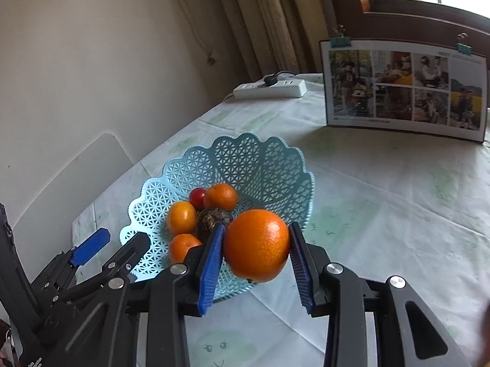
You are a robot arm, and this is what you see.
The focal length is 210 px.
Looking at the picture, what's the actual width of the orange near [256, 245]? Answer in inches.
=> Probably around 1.4 in.
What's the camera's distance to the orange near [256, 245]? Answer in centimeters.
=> Maybe 9.8 cm.
